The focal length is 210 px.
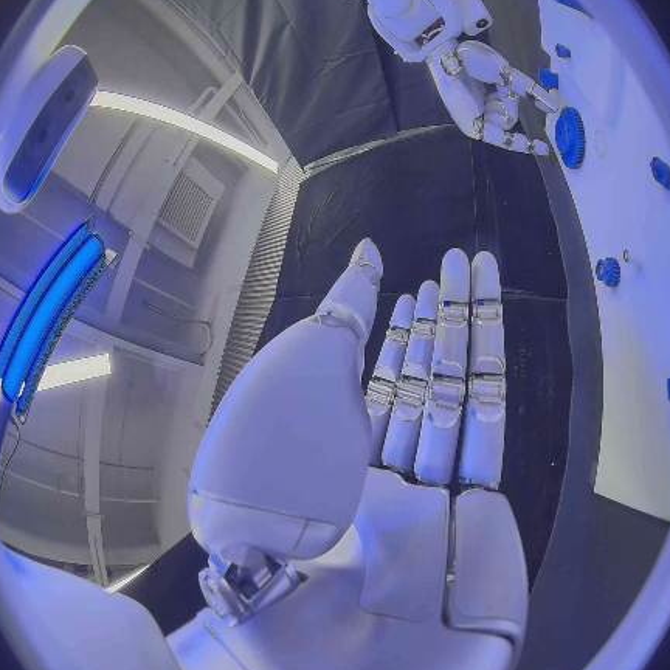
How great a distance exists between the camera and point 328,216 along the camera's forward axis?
3.667ft

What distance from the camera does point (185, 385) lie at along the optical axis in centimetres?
155.6

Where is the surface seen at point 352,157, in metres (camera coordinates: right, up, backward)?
(0.108, 0.884, -1.131)

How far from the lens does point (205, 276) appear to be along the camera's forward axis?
175.1 centimetres

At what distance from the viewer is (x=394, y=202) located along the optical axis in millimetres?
875

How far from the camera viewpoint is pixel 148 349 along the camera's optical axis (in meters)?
1.327

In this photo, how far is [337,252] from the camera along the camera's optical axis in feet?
3.306

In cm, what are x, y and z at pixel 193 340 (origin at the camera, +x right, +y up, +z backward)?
(-129.0, -2.9, -165.7)

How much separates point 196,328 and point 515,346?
2.176 metres

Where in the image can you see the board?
(645,340)

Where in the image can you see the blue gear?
[568, 135]

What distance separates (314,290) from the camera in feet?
3.413

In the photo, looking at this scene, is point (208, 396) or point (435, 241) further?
point (208, 396)

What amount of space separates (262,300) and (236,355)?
36.6 centimetres

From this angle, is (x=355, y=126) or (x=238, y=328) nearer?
(x=355, y=126)

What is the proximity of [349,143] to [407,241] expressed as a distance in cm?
75.6

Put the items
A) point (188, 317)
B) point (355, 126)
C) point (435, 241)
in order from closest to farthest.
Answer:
point (435, 241), point (355, 126), point (188, 317)

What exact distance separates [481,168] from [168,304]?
2294mm

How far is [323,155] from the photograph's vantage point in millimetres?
1236
